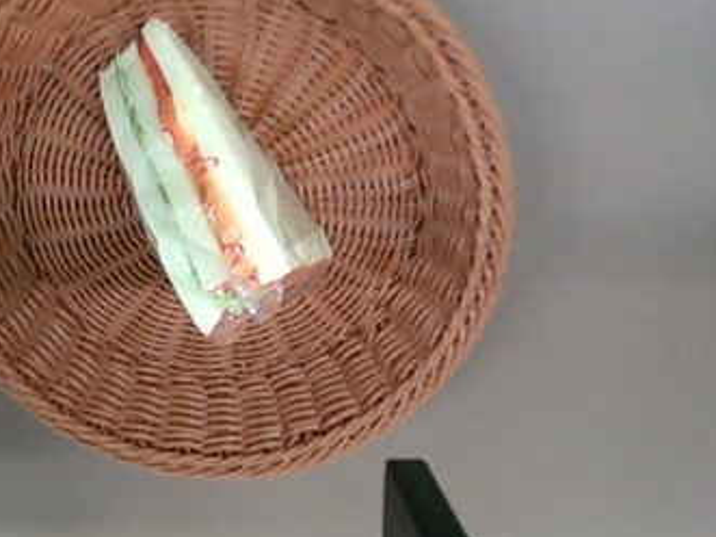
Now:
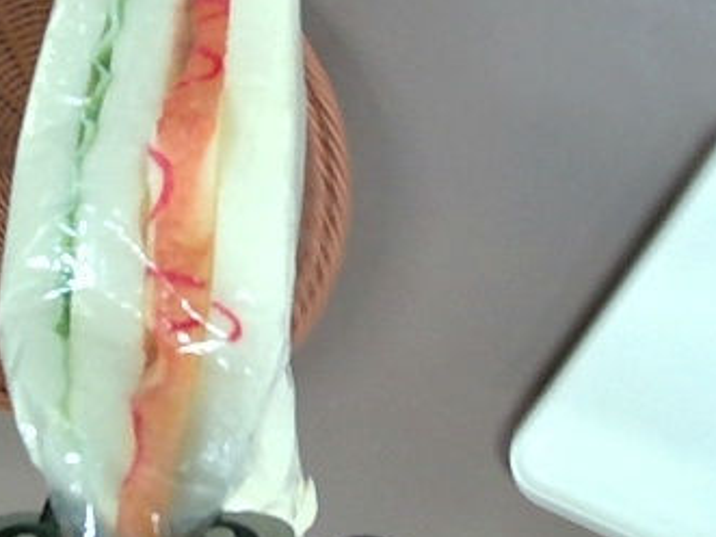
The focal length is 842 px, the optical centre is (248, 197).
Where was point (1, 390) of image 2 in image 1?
[223, 458]
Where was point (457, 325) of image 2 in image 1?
[649, 197]
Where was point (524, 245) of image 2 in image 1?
[684, 84]
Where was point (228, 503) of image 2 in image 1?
moved
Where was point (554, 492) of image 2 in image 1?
out of view
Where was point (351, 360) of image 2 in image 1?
[555, 280]
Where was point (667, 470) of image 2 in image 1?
out of view
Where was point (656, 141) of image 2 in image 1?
out of view
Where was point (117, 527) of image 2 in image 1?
moved
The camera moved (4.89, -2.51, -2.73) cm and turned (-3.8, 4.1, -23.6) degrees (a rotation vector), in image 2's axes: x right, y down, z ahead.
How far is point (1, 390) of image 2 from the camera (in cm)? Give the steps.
Match in image 1: (223, 458)
Lens distortion: small
Without the rotation = (223, 458) rotated by (3.8, -4.1, 23.6) degrees = (75, 358)
Shift in x = 75 - 1 = 74 px
Pixels from centre = 75 - 248 = -173 px
Depth = (focal length · move right - pixels from centre · move ahead) / shift = (842 · 4.89 - (-173) · (-2.73)) / 74 = (4117.38 - 472.29) / 74 = 3645.09 / 74 = 49.3 cm
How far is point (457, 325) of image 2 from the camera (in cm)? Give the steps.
Match in image 1: (649, 197)
Lens distortion: small
Without the rotation = (649, 197) rotated by (3.8, -4.1, 23.6) degrees = (557, 287)
Shift in x = 557 - 457 = 100 px
Pixels from centre = 557 - 248 = 309 px
Depth = (focal length · move right - pixels from centre · move ahead) / shift = (842 · 4.89 - 309 · (-2.73)) / 100 = (4117.38 - (-843.57)) / 100 = 4960.95 / 100 = 49.6 cm
